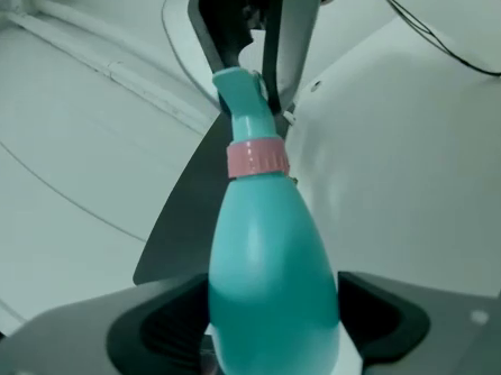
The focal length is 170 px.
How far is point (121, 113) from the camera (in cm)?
52.3
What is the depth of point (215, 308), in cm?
8.7
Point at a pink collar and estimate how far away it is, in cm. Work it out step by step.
Pixel: (257, 158)
Endpoints: (228, 160), (285, 155)
Span in the image = √((285 − 228)² + (160 − 155)²) = 57 px
Actual span ≈ 3.4 cm
Depth = focal length × actual span / span in the image = 170 × 3.4 / 57 = 10.1 cm
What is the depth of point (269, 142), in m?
0.095
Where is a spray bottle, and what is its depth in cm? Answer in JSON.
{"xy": [272, 296], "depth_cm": 8.0}
